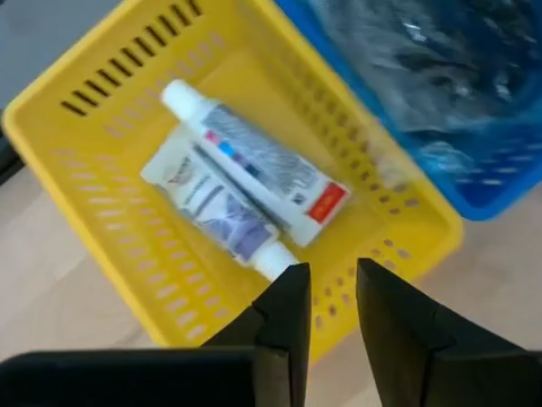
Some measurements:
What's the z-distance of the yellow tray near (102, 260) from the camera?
143mm.

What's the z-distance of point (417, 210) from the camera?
135mm.

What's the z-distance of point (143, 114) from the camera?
192mm.

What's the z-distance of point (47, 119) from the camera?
162mm.

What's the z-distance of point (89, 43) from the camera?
152mm.

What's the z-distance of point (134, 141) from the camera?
198mm.

